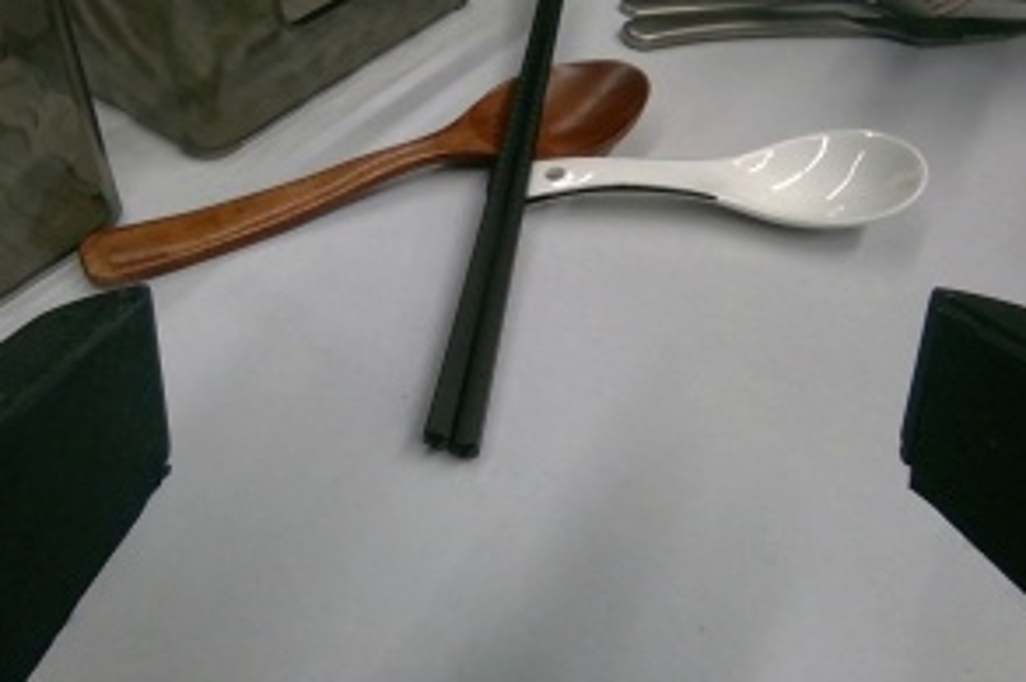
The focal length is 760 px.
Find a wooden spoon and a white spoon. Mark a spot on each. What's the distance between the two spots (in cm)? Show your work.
Wooden spoon: pixel (597, 89), depth ≈ 25.3 cm
White spoon: pixel (835, 180), depth ≈ 24.0 cm
Gap across the image ≈ 8.0 cm
Depth gap = 25.3 - 24.0 = 1.3 cm
Distance = sqrt(gap across the image^2 + depth gap^2) = sqrt(8.0^2 + 1.3^2) = 8.1 cm
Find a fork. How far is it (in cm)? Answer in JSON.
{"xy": [933, 1], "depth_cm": 35.7}
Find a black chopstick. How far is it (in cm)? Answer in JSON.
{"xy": [463, 389], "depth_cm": 17.8}
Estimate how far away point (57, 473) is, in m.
0.07
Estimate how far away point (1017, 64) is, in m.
0.33
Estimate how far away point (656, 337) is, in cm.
20.4
